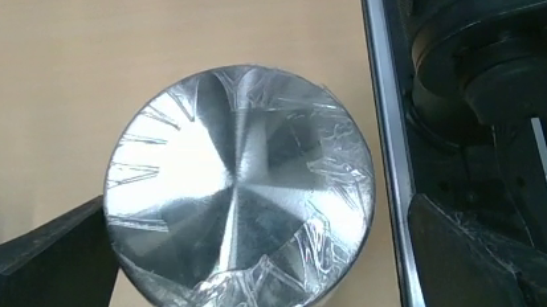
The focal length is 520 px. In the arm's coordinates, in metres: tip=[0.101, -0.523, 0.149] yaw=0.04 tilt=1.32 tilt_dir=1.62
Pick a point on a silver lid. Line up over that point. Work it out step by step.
Silver lid: pixel (240, 185)
Going straight down, the gripper lands at: (266, 204)
Gap right in the image: about -0.003 m
Gap up in the image: about -0.007 m, ignoring height (the point only appears above the landing spot because of the viewpoint)
Image right, in the arm's axes = (cos(yaw), sin(yaw)) = (cos(0.04), sin(0.04)) = (0.999, 0.040)
Image up, in the arm's axes = (-sin(yaw), cos(yaw)) = (-0.040, 0.999)
Move = gap right * image right + gap up * image up = -0.003 * (0.999, 0.040) + (-0.007) * (-0.040, 0.999) = (-0.003, -0.007) m
Target = tip + move = (0.101, -0.523) + (-0.003, -0.007) = (0.098, -0.530) m
Distance to move = sqrt((-0.003)^2 + (-0.007)^2) = 0.008 m
Lined up already (within 0.02 m)? 0.008 < 0.02, so yes
